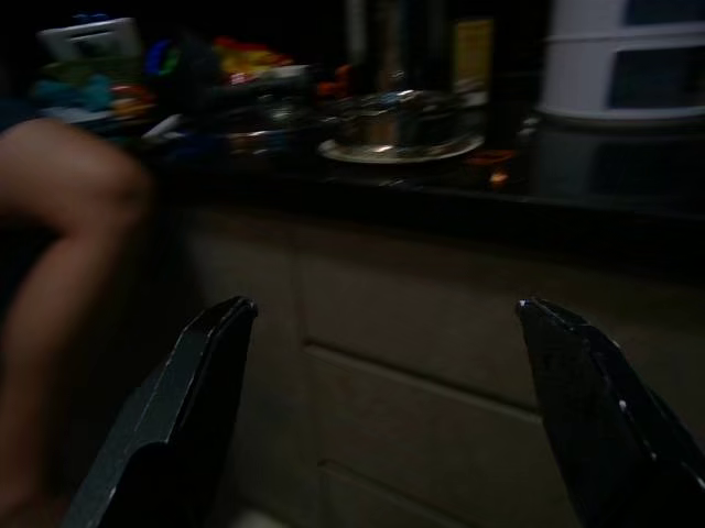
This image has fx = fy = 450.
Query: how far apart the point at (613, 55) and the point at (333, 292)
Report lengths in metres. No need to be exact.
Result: roughly 0.47 m
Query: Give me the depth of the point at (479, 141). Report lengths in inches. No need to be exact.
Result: roughly 21 in
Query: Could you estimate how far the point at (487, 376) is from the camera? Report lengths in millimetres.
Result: roughly 484 mm
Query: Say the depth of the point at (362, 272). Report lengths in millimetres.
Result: roughly 508 mm
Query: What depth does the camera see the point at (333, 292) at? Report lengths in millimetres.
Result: roughly 545 mm
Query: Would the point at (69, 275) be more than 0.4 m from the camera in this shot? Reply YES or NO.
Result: YES
